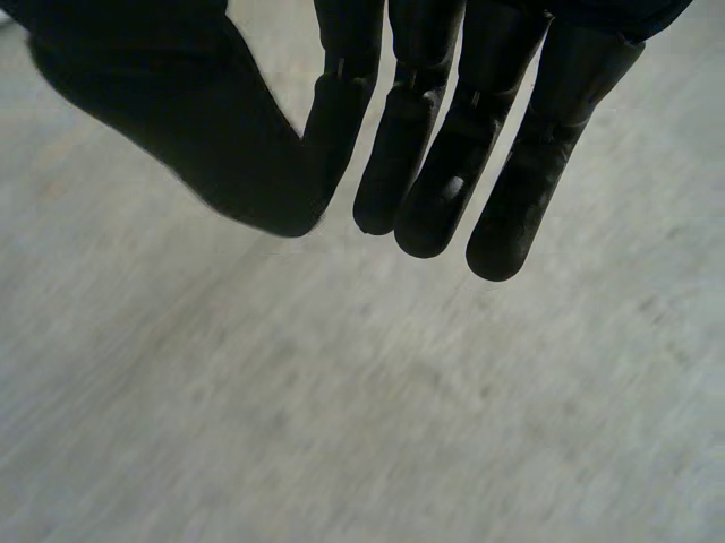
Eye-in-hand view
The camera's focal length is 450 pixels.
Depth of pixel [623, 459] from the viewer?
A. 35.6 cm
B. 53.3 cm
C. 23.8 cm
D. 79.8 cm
B

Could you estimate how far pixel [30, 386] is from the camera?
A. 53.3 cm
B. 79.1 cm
A

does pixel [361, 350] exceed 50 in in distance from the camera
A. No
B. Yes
A

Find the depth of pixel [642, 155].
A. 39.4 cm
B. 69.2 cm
B

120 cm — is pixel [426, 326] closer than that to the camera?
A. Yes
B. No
A

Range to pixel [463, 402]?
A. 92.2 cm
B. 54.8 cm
B

